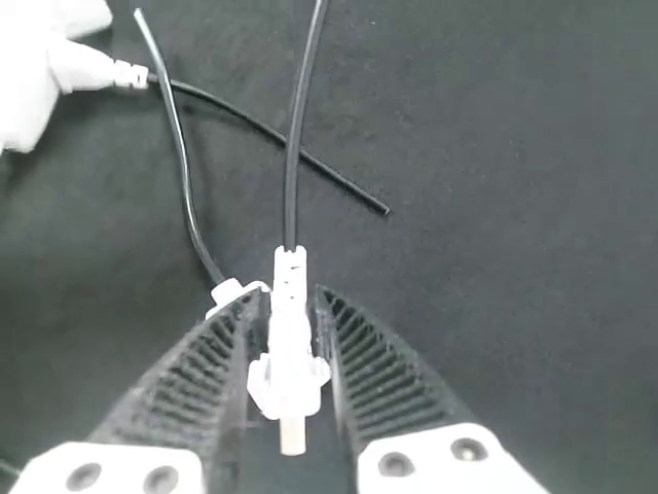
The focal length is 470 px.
### Please compute the straight-line distance between the surface at (313, 437) and the surface at (323, 471). Answer in metres. Format: JSON
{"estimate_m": 0.013}

### Taking depth into account, what's the distance between the surface at (575, 41) and the surface at (583, 187)? Answer in metres. Format: JSON
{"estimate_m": 0.099}

### Camera-to-surface at (552, 129) range? Answer in metres. Format: JSON
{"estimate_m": 0.260}

